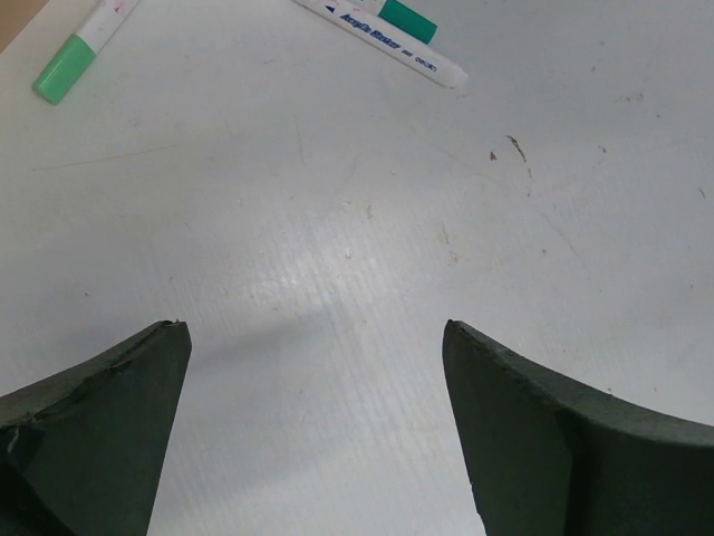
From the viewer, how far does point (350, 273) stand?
248 mm

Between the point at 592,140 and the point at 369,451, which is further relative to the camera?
the point at 592,140

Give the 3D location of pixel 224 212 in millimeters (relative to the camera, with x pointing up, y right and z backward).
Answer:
(27, -65, -231)

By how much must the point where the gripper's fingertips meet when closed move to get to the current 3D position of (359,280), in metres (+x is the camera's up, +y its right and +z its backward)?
(0.013, 0.014, -0.100)

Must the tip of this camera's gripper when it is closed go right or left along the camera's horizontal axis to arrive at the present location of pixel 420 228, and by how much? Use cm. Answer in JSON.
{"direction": "right", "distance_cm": 4.6}

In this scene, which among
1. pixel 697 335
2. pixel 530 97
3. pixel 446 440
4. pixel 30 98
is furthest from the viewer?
pixel 697 335

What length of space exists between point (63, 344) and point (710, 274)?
364mm

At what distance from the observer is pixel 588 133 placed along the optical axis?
0.952 ft

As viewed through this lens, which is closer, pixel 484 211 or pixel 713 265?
pixel 484 211

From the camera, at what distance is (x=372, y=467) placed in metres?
0.247

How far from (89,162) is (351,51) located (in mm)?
142

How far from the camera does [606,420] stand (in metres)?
0.077

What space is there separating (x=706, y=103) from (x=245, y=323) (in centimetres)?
30.9

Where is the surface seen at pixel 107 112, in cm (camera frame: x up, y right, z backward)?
(7.3, -11.7, -21.8)

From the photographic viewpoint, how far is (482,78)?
0.273 metres

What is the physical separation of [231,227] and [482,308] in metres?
0.139

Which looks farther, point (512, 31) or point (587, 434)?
point (512, 31)

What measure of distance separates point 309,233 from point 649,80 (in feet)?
0.750

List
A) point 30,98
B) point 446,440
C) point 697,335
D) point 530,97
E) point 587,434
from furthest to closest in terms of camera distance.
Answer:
point 697,335, point 530,97, point 446,440, point 30,98, point 587,434

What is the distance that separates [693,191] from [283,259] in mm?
254

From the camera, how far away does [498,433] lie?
0.348ft

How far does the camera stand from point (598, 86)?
293 mm

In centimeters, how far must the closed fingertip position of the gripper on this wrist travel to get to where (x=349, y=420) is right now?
11.2

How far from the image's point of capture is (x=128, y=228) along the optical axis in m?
0.219

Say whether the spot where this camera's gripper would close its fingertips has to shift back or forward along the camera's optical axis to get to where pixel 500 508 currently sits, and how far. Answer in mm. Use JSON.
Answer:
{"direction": "back", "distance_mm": 43}

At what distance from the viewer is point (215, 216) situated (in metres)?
0.230

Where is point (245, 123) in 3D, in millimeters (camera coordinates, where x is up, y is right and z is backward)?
(71, -55, -236)
